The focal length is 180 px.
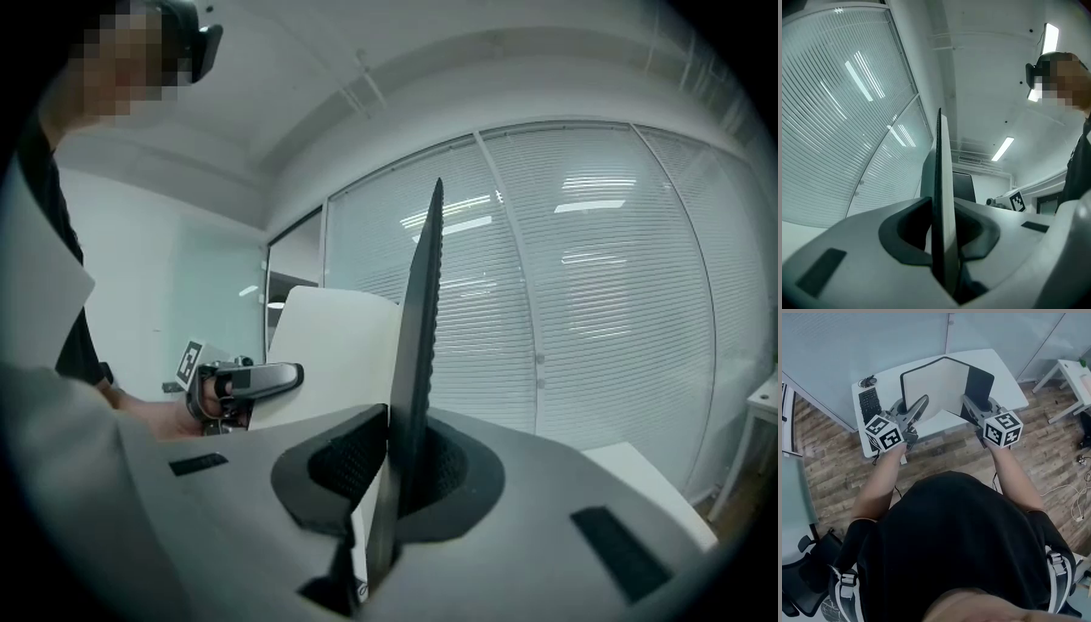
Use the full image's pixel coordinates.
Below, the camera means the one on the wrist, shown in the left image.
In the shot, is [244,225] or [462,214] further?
[244,225]

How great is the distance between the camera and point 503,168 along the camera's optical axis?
75.3 cm

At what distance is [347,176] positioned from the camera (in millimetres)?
1195

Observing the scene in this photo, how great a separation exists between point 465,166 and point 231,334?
221.6 centimetres

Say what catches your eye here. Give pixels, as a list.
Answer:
- white page (330, 346)

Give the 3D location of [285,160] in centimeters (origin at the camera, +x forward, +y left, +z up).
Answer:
(168.1, 128.3, 180.9)

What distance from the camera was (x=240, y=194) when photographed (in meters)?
1.481

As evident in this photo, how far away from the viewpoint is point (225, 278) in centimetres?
135.7

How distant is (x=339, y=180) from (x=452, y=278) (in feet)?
3.821

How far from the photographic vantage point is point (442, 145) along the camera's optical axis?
89.8 cm

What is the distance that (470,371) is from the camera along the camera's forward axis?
29.57 inches

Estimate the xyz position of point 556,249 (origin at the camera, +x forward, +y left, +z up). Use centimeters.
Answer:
(62.5, -72.7, 26.5)

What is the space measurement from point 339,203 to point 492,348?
1411 millimetres

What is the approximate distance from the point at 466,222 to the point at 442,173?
38.3cm

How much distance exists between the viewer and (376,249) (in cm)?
107.3

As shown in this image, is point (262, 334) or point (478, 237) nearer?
point (478, 237)

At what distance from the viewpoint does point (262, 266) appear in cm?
165.0

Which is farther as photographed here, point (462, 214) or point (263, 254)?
point (263, 254)
